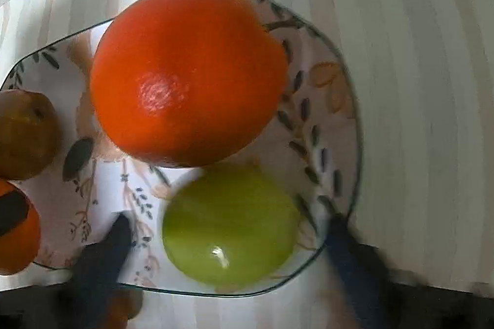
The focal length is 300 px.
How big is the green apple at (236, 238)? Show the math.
Real size ≈ 4.9 cm
Edges: (194, 179), (266, 278)
Size in the image = √((266 − 194)² + (278 − 179)²) = 122 px
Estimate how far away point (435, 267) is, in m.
0.131
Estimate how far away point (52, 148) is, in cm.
17.7
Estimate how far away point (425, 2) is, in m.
0.137
